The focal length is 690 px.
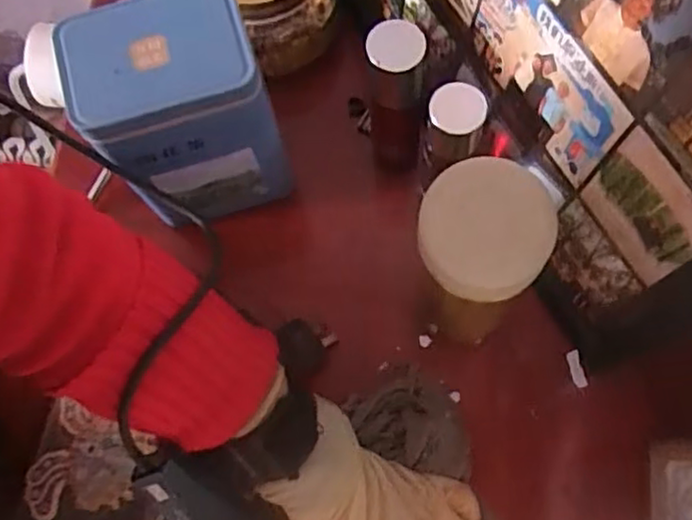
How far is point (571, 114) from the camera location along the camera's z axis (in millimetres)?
372

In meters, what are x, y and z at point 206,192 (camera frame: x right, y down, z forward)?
(-0.096, -0.047, 0.487)

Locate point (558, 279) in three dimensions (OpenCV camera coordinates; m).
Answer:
(0.148, 0.013, 0.475)

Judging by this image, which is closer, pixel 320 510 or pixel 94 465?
pixel 320 510

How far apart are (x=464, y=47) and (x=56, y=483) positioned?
39.6 cm

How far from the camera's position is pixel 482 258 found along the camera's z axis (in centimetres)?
33.2

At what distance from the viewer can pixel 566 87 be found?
14.28 inches

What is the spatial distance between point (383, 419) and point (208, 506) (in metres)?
0.14

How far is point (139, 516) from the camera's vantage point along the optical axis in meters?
0.45

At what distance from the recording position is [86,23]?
0.40 m

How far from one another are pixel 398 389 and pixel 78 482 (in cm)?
22.0

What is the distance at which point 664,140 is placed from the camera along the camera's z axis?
1.032 ft

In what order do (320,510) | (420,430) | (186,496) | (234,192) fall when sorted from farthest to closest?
(234,192) > (420,430) > (320,510) > (186,496)

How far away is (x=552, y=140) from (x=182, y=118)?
0.696ft

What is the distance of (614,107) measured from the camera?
33.6 cm

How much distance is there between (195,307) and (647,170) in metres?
0.23

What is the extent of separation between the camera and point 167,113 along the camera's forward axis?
386 mm

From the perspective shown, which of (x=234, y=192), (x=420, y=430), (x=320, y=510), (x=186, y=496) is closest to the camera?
(x=186, y=496)

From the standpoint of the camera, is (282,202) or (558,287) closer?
(558,287)

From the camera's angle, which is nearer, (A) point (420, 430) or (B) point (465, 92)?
(B) point (465, 92)

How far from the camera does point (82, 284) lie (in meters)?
0.30

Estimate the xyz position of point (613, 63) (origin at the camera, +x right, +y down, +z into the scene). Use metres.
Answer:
(0.127, -0.094, 0.322)

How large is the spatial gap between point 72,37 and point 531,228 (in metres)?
0.28
